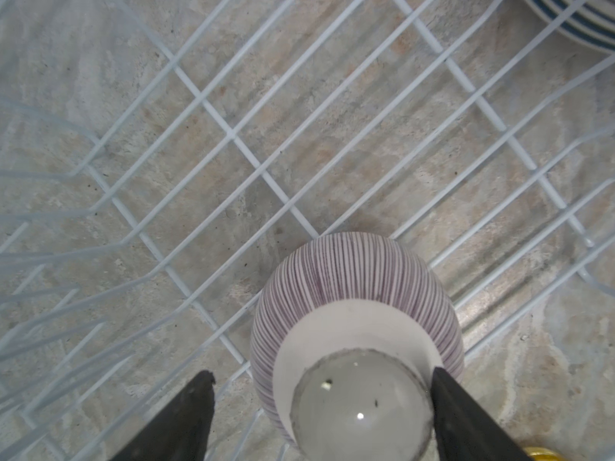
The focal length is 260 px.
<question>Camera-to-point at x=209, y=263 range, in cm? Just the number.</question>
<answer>18.2</answer>
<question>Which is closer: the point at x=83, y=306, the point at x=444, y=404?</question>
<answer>point at x=444, y=404</answer>
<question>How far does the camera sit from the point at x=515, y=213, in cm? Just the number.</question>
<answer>15.6</answer>
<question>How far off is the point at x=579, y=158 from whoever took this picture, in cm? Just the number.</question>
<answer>15.0</answer>
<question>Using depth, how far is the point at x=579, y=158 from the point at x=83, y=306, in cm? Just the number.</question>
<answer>34.5</answer>
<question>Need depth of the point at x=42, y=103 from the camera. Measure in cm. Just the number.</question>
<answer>19.1</answer>
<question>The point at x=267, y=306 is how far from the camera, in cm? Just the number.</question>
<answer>10.5</answer>
